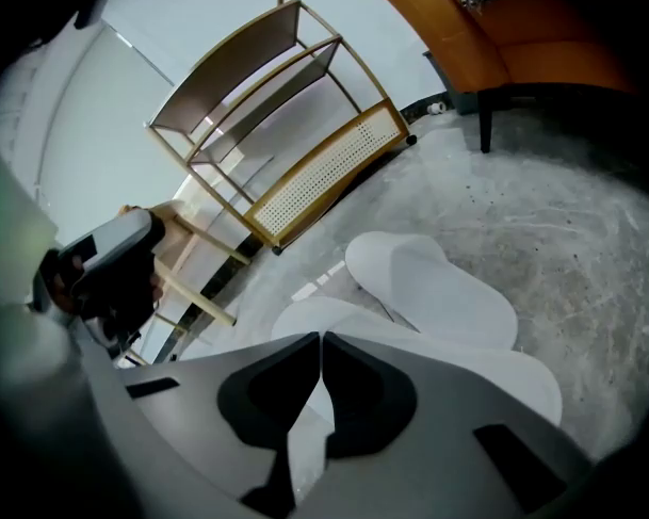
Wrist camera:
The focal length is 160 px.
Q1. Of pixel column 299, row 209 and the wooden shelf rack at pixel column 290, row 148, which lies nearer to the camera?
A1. pixel column 299, row 209

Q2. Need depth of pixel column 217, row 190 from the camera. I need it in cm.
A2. 68.0 cm

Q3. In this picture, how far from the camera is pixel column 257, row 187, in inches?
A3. 28.4 in

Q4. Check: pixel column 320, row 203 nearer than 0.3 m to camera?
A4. no

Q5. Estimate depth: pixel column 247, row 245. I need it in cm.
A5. 86.4 cm

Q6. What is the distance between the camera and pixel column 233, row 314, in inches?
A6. 21.6 in

